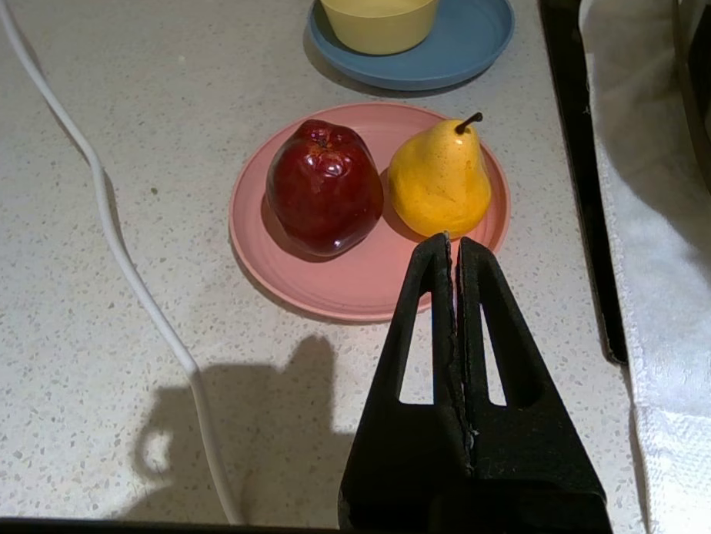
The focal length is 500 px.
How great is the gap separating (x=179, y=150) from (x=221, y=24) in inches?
6.85

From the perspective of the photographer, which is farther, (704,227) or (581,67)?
(581,67)

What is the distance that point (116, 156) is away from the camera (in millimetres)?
405

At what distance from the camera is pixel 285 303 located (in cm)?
32.6

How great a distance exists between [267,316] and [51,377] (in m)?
0.128

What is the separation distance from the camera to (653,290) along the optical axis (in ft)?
1.037

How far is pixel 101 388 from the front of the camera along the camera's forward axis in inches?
11.82

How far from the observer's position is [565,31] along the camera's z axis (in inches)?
19.18

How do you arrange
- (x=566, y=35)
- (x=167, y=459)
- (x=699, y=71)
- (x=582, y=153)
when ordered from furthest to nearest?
(x=566, y=35) → (x=582, y=153) → (x=699, y=71) → (x=167, y=459)

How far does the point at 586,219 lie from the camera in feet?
1.178

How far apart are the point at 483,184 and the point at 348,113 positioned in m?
0.146

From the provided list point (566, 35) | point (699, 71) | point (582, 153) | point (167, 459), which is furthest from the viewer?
point (566, 35)

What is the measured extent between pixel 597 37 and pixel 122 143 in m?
0.427

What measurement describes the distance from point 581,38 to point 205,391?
0.439 m

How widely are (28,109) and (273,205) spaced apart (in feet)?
0.914

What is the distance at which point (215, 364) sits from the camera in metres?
0.306

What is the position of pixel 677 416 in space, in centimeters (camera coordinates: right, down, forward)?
(18.6, 8.6, 27.0)

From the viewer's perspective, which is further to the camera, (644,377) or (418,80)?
(418,80)

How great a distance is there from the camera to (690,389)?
0.277 metres

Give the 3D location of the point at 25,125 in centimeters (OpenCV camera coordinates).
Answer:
(-26.5, -11.3, 42.7)

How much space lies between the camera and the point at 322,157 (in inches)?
11.06

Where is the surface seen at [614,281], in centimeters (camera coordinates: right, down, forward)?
(17.7, 1.0, 32.7)

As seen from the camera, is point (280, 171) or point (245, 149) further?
point (245, 149)
